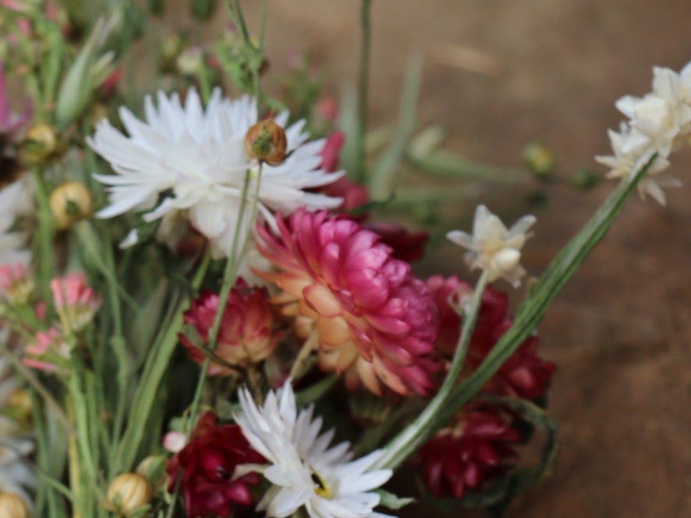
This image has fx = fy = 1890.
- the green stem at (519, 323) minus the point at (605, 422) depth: -8.4cm
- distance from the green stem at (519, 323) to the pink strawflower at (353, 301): 2.7cm
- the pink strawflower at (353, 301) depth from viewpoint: 27.6cm
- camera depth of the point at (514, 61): 50.1cm
